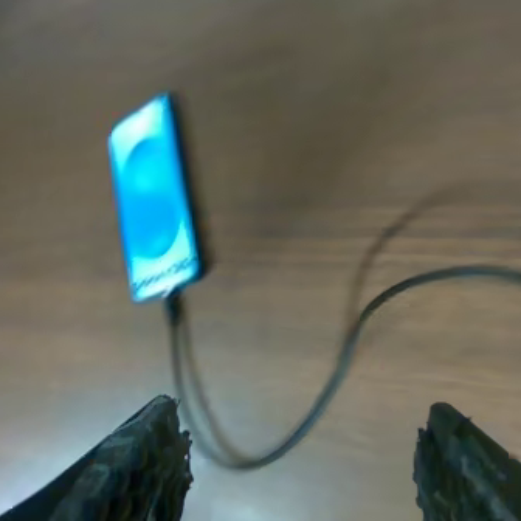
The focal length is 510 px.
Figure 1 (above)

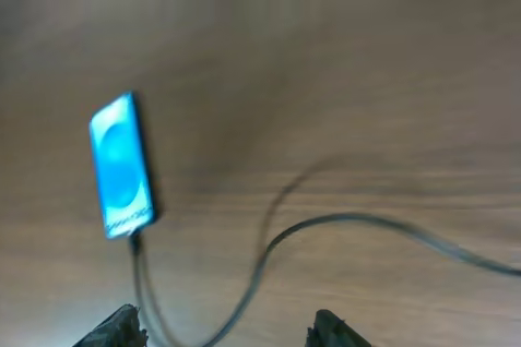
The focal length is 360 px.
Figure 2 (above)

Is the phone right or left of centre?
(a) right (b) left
(b) left
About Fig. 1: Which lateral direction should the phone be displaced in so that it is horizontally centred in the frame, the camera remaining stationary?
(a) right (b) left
(a) right
